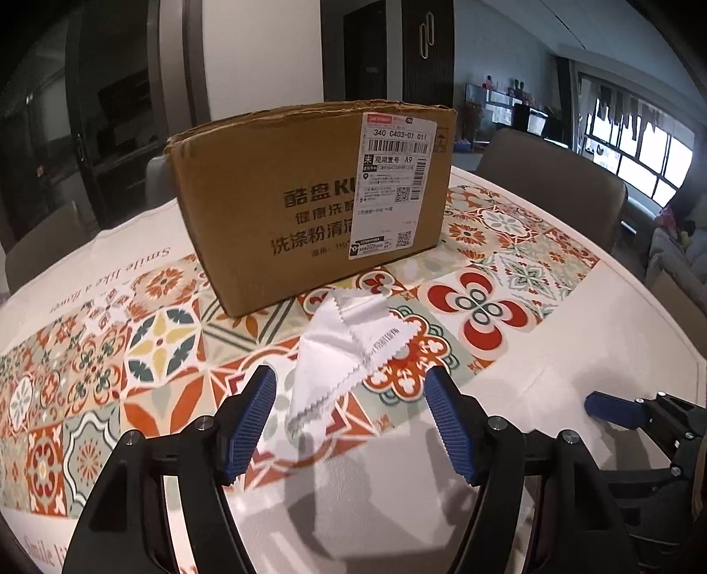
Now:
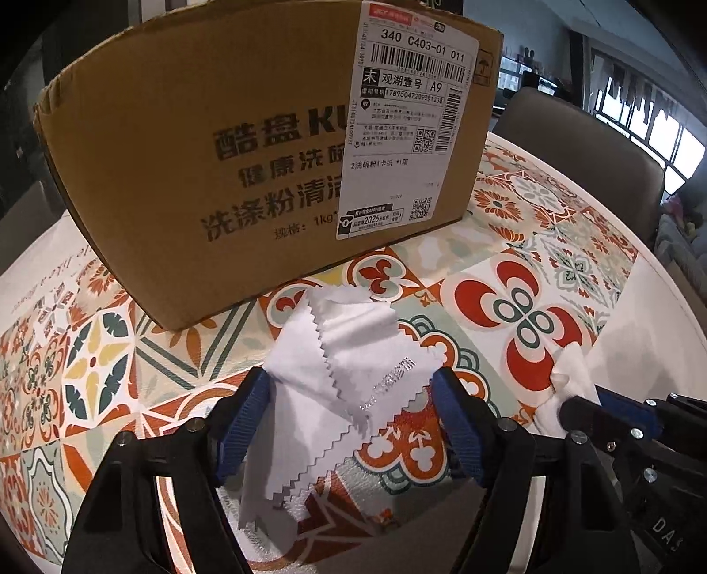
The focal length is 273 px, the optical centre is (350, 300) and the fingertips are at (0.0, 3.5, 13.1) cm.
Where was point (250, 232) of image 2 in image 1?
[298, 251]
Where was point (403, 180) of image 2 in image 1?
[390, 220]
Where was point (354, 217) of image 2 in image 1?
[360, 244]
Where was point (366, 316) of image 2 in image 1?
[369, 302]
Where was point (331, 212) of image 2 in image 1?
[345, 241]
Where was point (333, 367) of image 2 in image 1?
[348, 332]
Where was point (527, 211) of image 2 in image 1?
[492, 237]
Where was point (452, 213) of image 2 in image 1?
[427, 242]
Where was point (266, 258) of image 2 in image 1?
[305, 269]
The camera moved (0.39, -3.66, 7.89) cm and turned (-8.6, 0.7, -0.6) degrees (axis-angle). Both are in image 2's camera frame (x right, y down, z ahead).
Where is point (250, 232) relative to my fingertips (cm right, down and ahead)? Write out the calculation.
In image 1: (298, 251)
Lens distortion: too large to triangulate
Estimated depth ~ 11.5 cm
Right of the camera ~ -4.5 cm
Down from the camera ~ -3.1 cm
From the fingertips = (right, down, depth) - fingertips = (-4.5, -3.1, 11.5) - (0.0, 3.5, 13.1) = (-4.5, -6.6, -1.6) cm
Between the fingers? no
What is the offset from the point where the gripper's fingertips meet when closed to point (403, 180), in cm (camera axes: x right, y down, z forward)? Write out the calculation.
In image 1: (390, 220)
Lens distortion: too large to triangulate
Estimated depth ~ 13.7 cm
Right of the camera ~ 2.9 cm
Down from the camera ~ -6.6 cm
From the fingertips = (right, down, depth) - fingertips = (2.9, -6.6, 13.7) - (0.0, 3.5, 13.1) = (2.9, -10.1, 0.6) cm
Between the fingers? no
